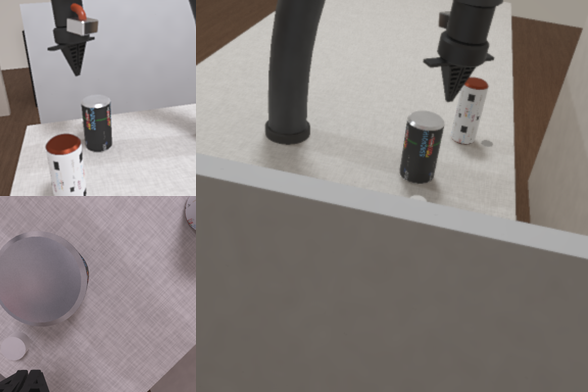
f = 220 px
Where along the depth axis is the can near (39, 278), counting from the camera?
~0.147 metres
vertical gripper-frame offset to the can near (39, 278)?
0.040 metres up
